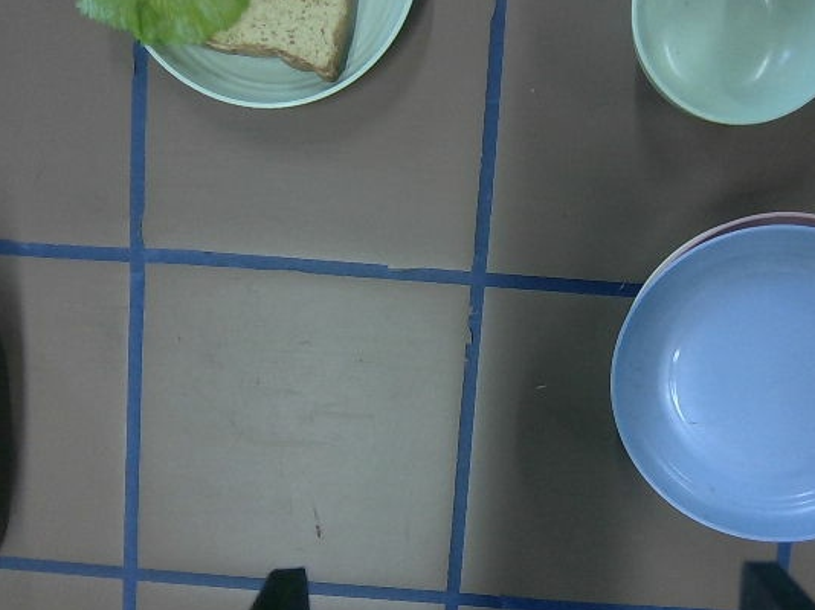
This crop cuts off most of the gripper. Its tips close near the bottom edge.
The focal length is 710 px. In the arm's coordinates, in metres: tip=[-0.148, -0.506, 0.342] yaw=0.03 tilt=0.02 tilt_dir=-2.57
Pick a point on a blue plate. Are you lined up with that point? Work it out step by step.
Blue plate: at (777, 354)
Where the gripper would land: (489, 352)
Error right in the picture: about 0.202 m
Error up in the picture: about -0.002 m
Picture right, in the arm's axes = (cos(yaw), sin(yaw)) = (cos(0.03), sin(0.03)) = (1.000, 0.030)
Picture up, in the arm's axes = (-sin(yaw), cos(yaw)) = (-0.030, 1.000)
Move = error right * picture right + error up * picture up = 0.202 * (1.000, 0.030) + (-0.002) * (-0.030, 1.000) = (0.202, 0.004) m
Target = tip + move = (-0.148, -0.506) + (0.202, 0.004) = (0.054, -0.502) m
Length of the move = sqrt(0.202^2 + 0.004^2) = 0.202 m
Lined up (within 0.02 m)? 0.202 >= 0.02, so no
